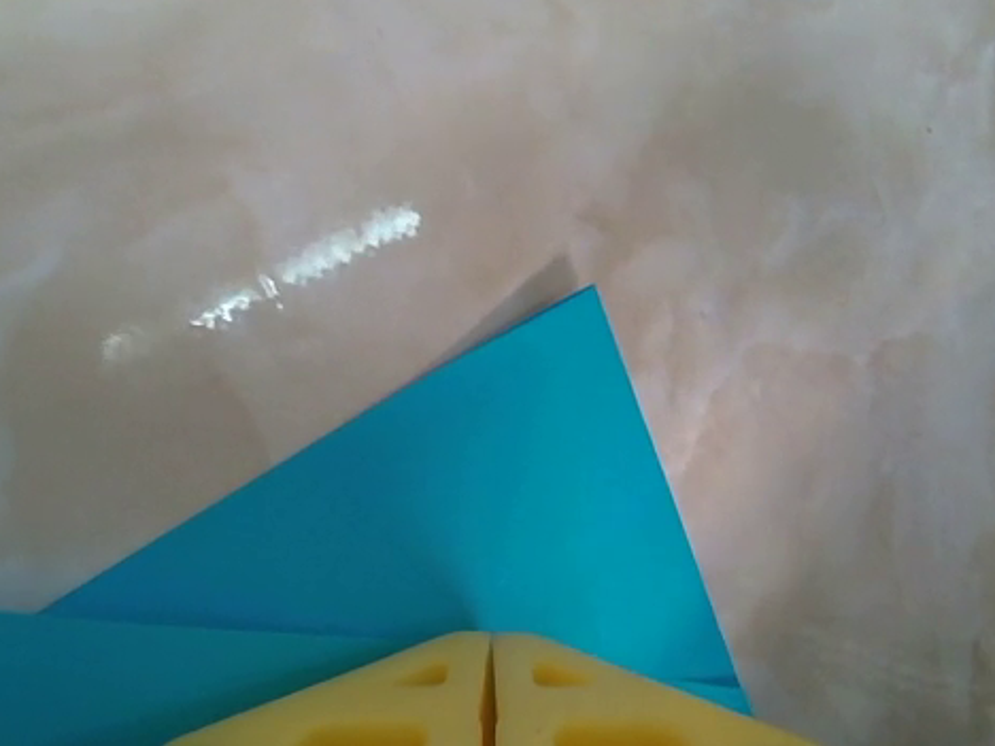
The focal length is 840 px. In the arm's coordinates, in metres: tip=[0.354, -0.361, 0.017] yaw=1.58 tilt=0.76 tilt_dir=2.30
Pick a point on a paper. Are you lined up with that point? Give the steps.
Paper: pixel (432, 487)
Spot straight below the gripper: (477, 666)
Offset right in the image ≈ -0.007 m
Offset up in the image ≈ 0.021 m
Image right, in the arm's axes = (cos(yaw), sin(yaw)) = (cos(1.58), sin(1.58)) = (-0.009, 1.000)
Image up, in the arm's axes = (-sin(yaw), cos(yaw)) = (-1.000, -0.009)
Move = offset right × image right + offset up × image up = -0.007 × (-0.009, 1.000) + 0.021 × (-1.000, -0.009) = (-0.021, -0.007) m
New position = tip + move = (0.354, -0.361) + (-0.021, -0.007) = (0.333, -0.368) m
Length of the move = √((-0.021)² + (-0.007)²) = 0.022 m
Lined up (within 0.02 m)? 0.022 ≥ 0.02, so no
